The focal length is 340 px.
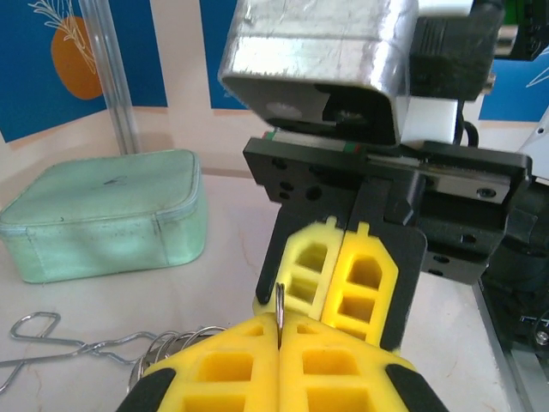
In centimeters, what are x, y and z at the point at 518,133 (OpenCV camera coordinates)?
(44.7, -13.2, 61.3)

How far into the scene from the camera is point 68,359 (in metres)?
0.343

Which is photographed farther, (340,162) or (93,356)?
(93,356)

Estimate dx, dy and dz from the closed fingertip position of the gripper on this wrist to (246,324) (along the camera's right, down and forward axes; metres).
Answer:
(-0.008, -0.006, -0.011)

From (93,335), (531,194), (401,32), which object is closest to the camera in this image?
(401,32)

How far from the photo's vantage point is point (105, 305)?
0.408 meters

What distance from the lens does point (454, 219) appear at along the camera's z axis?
0.127 meters

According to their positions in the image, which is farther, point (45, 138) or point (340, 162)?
point (45, 138)

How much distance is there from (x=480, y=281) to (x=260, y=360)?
1.421 ft

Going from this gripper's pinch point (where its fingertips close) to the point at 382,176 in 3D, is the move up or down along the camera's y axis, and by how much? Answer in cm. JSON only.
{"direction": "up", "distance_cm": 4.5}

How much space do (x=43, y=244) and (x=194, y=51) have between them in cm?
48.9

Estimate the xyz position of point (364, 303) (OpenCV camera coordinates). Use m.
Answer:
(0.029, 0.032, 0.109)

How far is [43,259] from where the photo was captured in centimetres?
42.8

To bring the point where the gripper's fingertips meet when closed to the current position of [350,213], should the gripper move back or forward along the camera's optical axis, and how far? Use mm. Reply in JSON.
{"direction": "forward", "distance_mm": 26}

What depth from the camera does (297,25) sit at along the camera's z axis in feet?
0.239

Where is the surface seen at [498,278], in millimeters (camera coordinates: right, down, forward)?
(258, 84, 386)

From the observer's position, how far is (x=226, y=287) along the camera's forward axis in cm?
43.0

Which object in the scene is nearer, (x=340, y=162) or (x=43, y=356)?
(x=340, y=162)

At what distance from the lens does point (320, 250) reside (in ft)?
0.391

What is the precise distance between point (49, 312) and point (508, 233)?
526 millimetres

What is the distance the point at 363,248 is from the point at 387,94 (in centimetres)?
5.5

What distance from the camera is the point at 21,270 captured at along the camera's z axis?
17.24 inches

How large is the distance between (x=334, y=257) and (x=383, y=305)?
2.1 centimetres

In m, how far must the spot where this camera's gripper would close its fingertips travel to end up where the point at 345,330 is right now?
0.026

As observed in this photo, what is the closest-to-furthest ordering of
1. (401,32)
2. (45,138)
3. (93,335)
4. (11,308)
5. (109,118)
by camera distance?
(401,32) → (93,335) → (11,308) → (45,138) → (109,118)

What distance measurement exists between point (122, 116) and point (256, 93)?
0.825m

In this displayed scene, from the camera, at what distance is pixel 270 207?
0.610 meters
